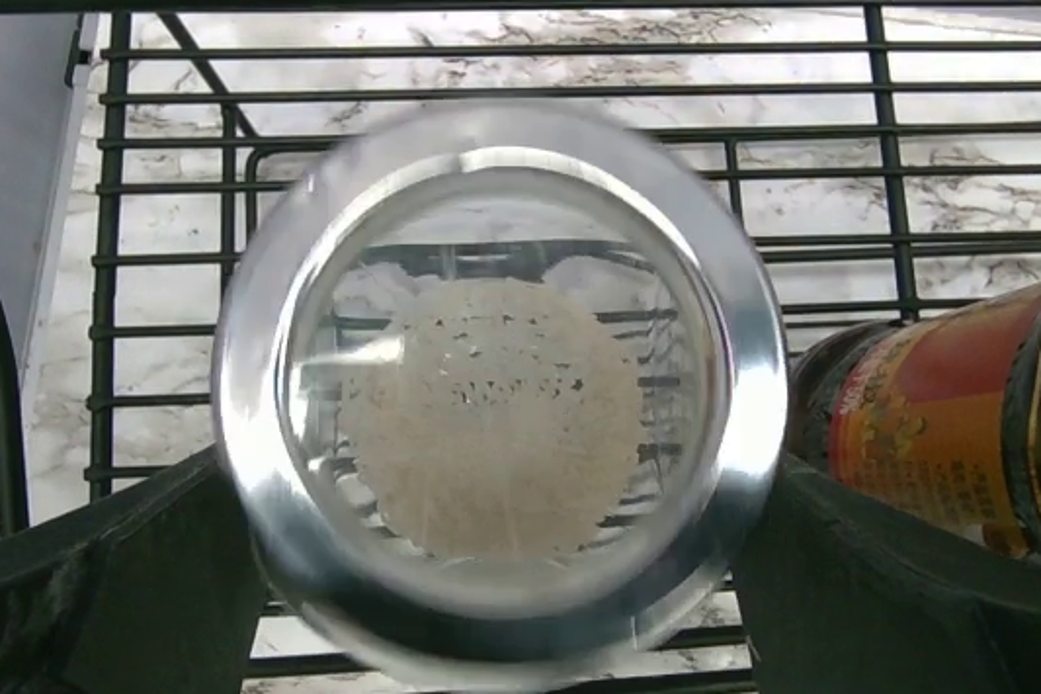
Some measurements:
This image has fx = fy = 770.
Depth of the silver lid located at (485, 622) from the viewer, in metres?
Approximately 0.100 m.
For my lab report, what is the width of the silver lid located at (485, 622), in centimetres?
I'd put it at 8.0 cm.
